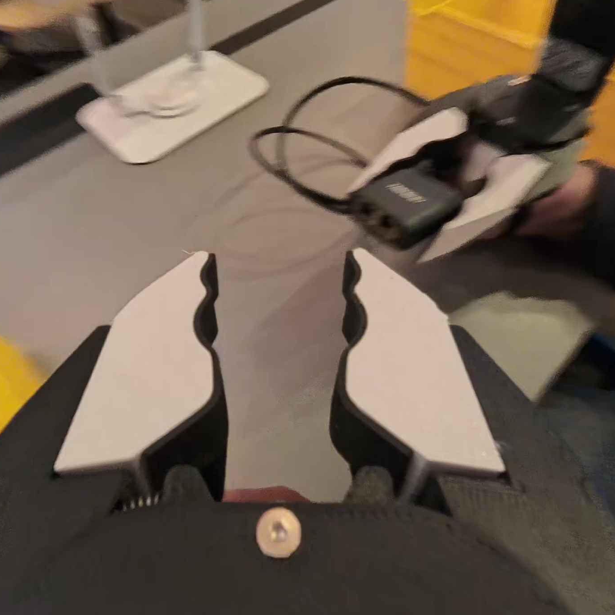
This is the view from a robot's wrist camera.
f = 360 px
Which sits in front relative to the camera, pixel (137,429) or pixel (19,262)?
pixel (137,429)

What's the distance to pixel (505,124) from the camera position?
about 24.5cm

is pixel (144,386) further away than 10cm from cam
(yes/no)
no

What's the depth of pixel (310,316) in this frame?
about 32.2cm

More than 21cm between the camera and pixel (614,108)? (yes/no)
yes

